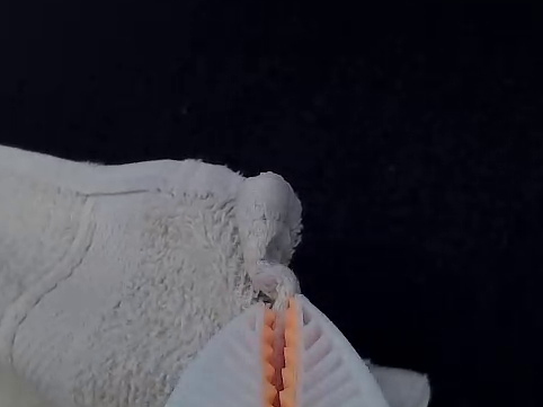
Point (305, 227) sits 8.7 inches from the camera.
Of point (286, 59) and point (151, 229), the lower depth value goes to point (151, 229).
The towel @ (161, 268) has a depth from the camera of 6.4 inches.
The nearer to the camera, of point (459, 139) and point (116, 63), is point (459, 139).
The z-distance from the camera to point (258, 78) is 10.0 inches.
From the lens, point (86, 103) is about 11.2 inches away.
